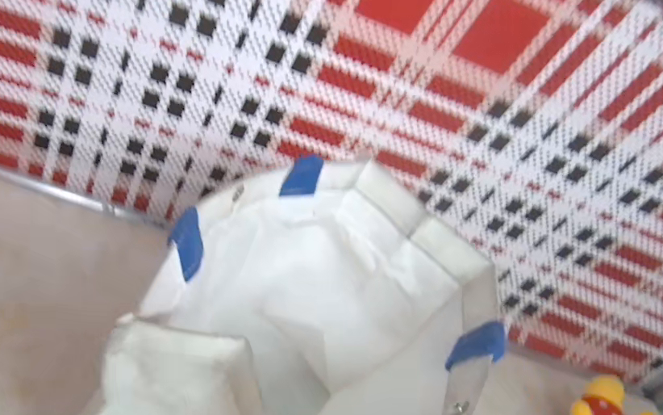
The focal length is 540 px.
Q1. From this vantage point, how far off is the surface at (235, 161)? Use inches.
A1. Approximately 26.5 in

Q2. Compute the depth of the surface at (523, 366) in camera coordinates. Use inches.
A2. Approximately 33.4 in

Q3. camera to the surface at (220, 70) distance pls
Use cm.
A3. Approximately 59.4 cm

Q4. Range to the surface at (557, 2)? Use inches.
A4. Approximately 23.7 in

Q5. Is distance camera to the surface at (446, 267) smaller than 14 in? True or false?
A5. False

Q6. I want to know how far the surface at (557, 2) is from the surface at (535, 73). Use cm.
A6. Approximately 7.4 cm

